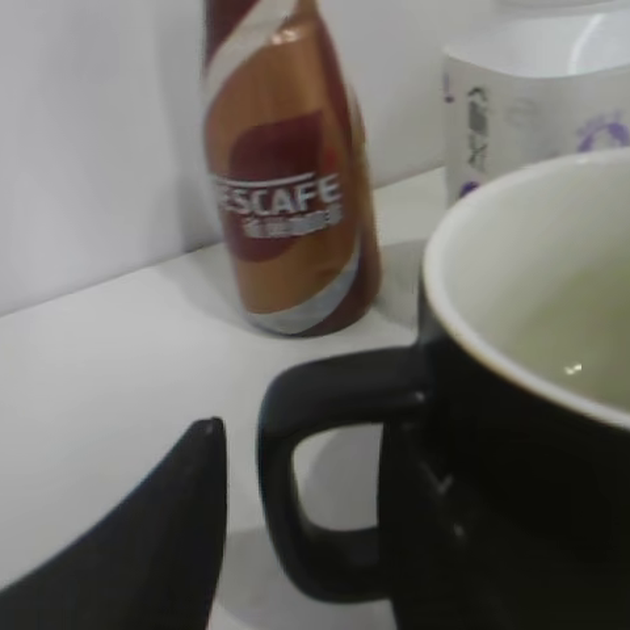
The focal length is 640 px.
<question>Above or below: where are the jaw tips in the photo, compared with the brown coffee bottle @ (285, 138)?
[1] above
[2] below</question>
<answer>[2]</answer>
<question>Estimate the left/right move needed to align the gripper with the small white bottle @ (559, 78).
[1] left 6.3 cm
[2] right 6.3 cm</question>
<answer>[2]</answer>
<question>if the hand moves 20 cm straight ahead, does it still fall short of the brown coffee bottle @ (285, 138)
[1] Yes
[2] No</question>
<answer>[2]</answer>
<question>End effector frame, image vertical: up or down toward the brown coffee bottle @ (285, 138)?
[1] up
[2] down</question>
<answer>[1]</answer>
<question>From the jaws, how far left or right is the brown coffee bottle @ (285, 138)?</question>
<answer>Left 0.4 cm</answer>
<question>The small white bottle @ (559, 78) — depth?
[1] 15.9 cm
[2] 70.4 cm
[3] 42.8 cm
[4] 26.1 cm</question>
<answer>[1]</answer>
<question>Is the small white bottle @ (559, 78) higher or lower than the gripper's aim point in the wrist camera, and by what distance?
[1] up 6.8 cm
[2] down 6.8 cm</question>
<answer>[1]</answer>
